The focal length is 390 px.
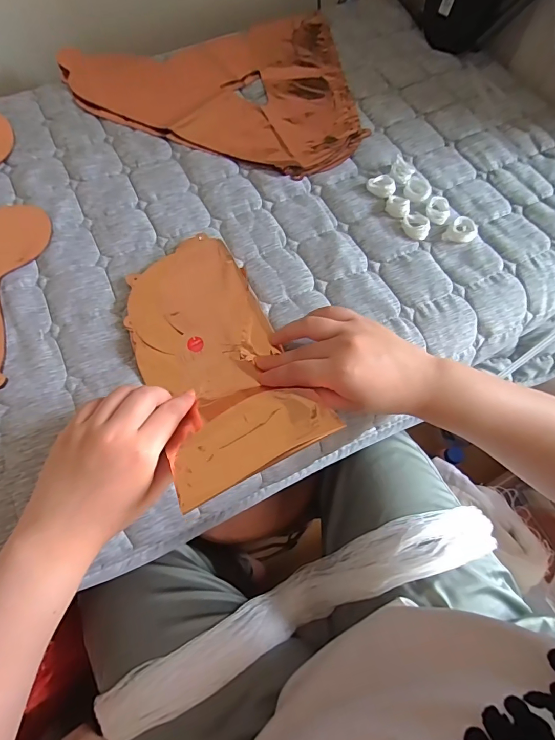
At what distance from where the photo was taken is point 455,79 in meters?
0.540

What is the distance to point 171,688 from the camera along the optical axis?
0.423 m

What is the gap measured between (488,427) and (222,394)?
233 millimetres

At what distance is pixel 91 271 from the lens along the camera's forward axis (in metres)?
0.420

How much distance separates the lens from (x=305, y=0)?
670mm

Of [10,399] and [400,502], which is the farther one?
[400,502]

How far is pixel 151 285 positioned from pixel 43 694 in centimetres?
49.8

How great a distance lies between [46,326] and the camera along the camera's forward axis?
0.393 meters

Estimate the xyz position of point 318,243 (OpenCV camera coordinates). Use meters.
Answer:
(0.045, -0.139, 0.434)

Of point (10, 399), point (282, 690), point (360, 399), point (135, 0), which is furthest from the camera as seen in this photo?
point (135, 0)

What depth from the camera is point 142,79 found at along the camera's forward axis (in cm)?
54.4

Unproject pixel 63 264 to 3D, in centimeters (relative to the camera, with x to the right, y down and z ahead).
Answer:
(-23.1, -11.4, 42.4)

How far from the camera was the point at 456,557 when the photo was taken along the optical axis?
472 mm

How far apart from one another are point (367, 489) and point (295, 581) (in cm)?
16.7

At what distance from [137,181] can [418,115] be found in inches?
14.76

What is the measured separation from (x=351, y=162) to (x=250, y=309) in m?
0.246

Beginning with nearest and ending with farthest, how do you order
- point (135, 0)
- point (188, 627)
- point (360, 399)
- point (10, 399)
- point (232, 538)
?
point (360, 399) → point (10, 399) → point (188, 627) → point (232, 538) → point (135, 0)

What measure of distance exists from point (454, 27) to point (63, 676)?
127.5 cm

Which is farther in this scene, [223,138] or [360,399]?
[223,138]

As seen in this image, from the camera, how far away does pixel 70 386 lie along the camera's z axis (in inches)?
14.43

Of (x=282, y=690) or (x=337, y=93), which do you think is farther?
(x=337, y=93)

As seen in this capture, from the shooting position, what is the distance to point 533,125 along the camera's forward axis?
49.9 centimetres

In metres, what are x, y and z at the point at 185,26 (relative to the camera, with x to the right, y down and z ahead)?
(-0.166, -0.615, 0.704)
